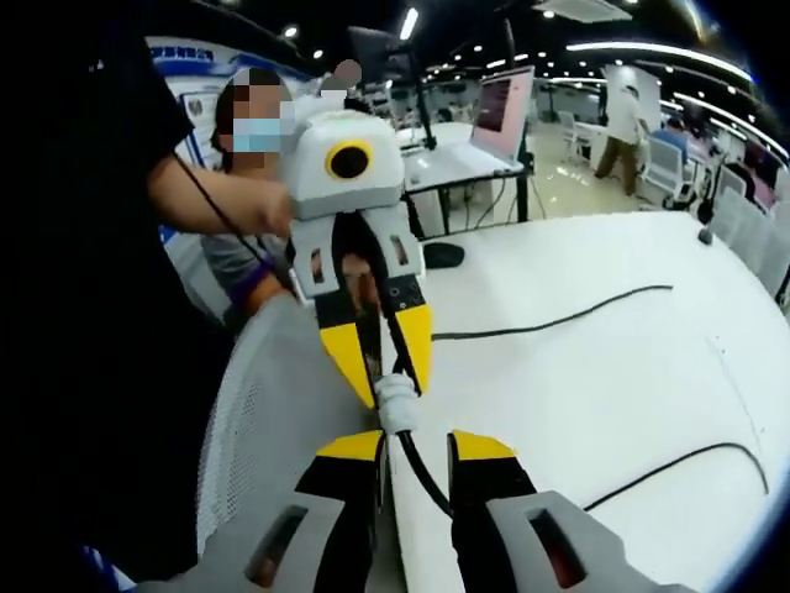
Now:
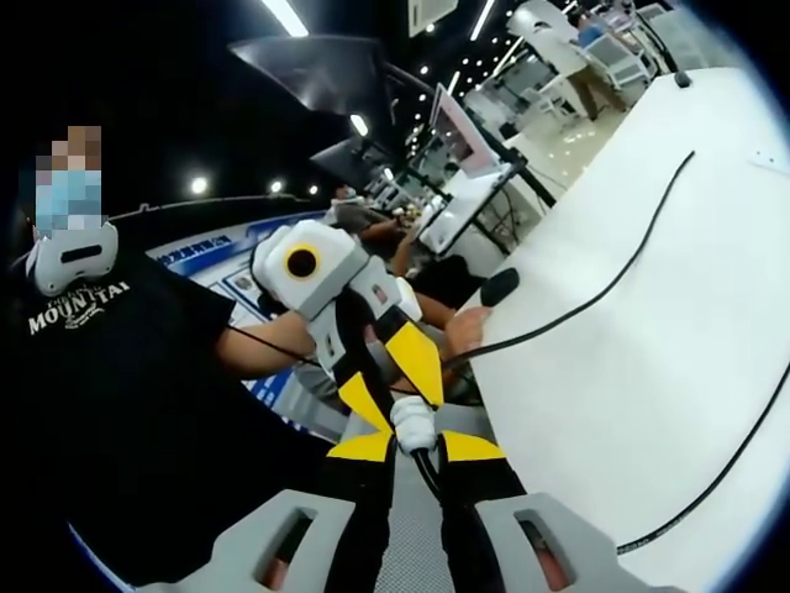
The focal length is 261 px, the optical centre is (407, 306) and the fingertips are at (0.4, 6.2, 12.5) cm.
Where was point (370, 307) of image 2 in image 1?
[384, 256]
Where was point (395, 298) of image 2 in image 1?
[415, 267]
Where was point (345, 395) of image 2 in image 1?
[326, 340]
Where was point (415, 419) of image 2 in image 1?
[408, 401]
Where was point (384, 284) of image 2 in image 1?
[406, 242]
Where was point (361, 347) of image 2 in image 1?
[343, 281]
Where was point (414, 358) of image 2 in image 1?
[420, 343]
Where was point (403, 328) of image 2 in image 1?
[419, 307]
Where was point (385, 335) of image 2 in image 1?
[394, 300]
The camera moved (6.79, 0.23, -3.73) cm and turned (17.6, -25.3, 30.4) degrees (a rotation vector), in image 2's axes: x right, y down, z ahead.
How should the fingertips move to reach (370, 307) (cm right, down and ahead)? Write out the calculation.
Same point in image 1: (384, 256)
Lens distortion: small
With the camera's turn undone = (384, 256) rotated by (-17.6, 25.3, -30.4) degrees = (496, 322)
Shift in x = 496 - 370 = 126 px
Pixels from centre = 496 - 407 = 89 px
Depth = (focal length * move right - pixels from centre * move ahead) / shift = (261 * 6.79 - 89 * (-3.73)) / 126 = (1772.19 - (-331.97)) / 126 = 2104.16 / 126 = 16.7 cm
Right of the camera = (x - centre x) * depth / focal length = (370 - 407) * 16.7 / 261 = -2.4 cm
Down from the camera = (y - centre y) * depth / focal length = (307 - 306) * 16.7 / 261 = 0.1 cm
Offset = (right, down, depth) - fingertips = (-2.4, 0.1, 16.7) - (0.4, 6.2, 12.5) = (-2.8, -6.1, 4.2) cm
Would the fingertips close on that exact spot? no
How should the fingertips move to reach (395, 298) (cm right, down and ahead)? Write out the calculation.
Same point in image 1: (415, 267)
Lens distortion: small
With the camera's turn undone = (415, 267) rotated by (-17.6, 25.3, -30.4) degrees = (533, 314)
Shift in x = 533 - 395 = 138 px
Pixels from centre = 533 - 407 = 126 px
Depth = (focal length * move right - pixels from centre * move ahead) / shift = (261 * 6.79 - 126 * (-3.73)) / 138 = (1772.19 - (-469.98)) / 138 = 2242.17 / 138 = 16.2 cm
Right of the camera = (x - centre x) * depth / focal length = (395 - 407) * 16.2 / 261 = -0.7 cm
Down from the camera = (y - centre y) * depth / focal length = (298 - 306) * 16.2 / 261 = -0.5 cm
Offset = (right, down, depth) - fingertips = (-0.7, -0.5, 16.2) - (0.4, 6.2, 12.5) = (-1.1, -6.7, 3.7) cm
Would the fingertips close on that exact spot? no
